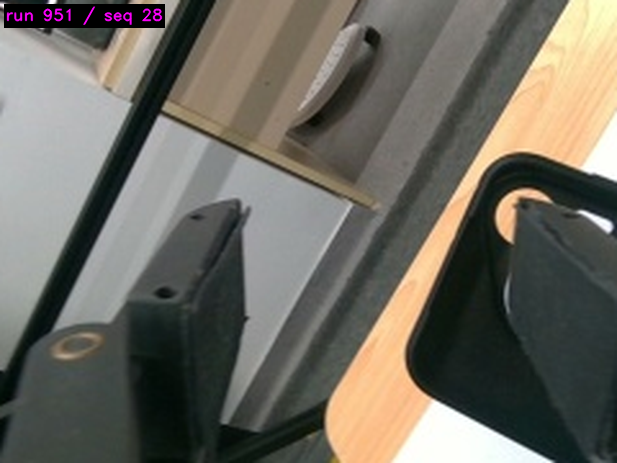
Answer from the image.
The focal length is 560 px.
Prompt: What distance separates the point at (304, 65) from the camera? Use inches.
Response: 51.0 in

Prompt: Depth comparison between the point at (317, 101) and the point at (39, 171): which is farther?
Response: The point at (317, 101)

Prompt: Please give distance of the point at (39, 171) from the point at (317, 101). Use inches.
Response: 35.9 in

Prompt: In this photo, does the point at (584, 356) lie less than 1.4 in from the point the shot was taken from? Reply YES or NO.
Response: NO

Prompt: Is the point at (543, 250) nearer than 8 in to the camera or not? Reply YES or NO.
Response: YES

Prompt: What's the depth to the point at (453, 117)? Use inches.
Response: 53.5 in

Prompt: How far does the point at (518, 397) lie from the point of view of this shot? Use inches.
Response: 6.5 in

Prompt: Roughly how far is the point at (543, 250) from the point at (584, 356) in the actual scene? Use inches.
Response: 0.7 in

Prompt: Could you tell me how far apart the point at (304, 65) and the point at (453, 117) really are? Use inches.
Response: 15.3 in

